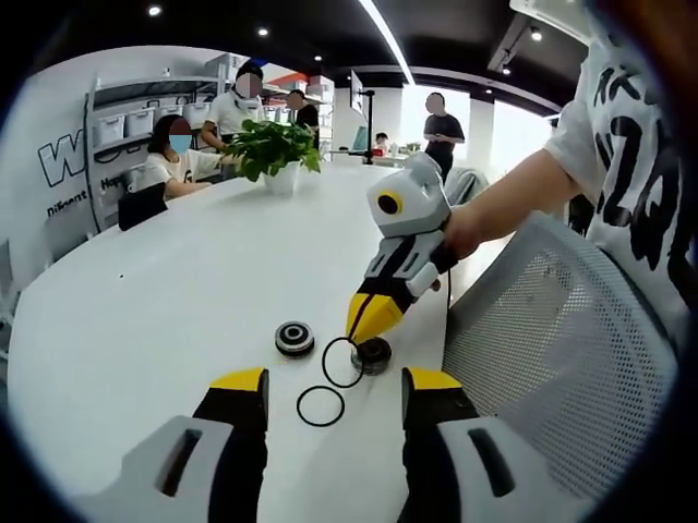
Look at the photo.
Input: Distance of the spot at pixel <297, 361> from the lens, in mm? A rough figure will do.
Output: 229
Input: How far from the camera would you say the spot at pixel <328, 241> is, in mm? A rough figure will do.
Output: 484
Input: Estimate the distance from the camera to the spot at pixel <178, 274>. (Unit: mm) A rough figure will do.
Output: 350
Input: Tell me the distance from the camera to the spot at pixel <276, 284>. (Unit: mm) A rough figure will do.
Output: 345
